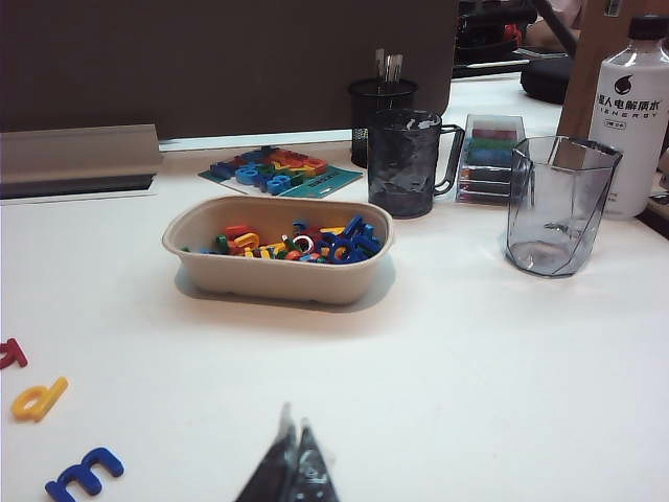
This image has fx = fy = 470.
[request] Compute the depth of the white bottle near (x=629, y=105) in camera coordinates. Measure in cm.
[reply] 42.8 cm
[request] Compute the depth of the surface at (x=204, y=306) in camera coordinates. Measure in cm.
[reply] 38.5 cm
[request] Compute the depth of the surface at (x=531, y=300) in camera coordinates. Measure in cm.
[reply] 38.2 cm
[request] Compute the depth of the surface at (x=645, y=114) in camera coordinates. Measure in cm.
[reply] 42.9 cm
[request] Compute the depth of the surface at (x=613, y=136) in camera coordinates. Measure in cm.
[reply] 45.3 cm
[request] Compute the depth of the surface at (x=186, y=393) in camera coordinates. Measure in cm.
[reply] 30.8 cm
